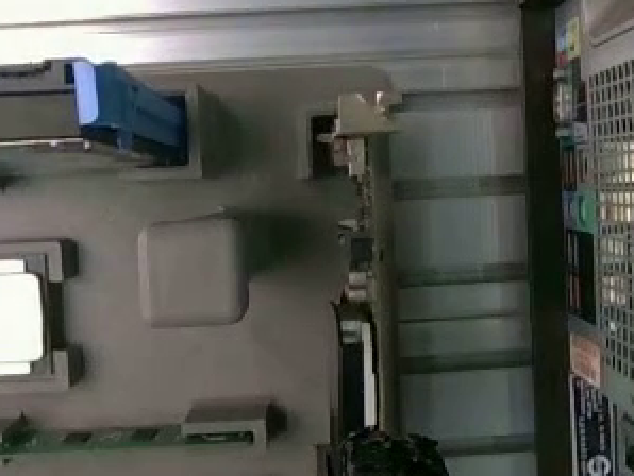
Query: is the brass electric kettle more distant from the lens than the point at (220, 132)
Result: Not found.
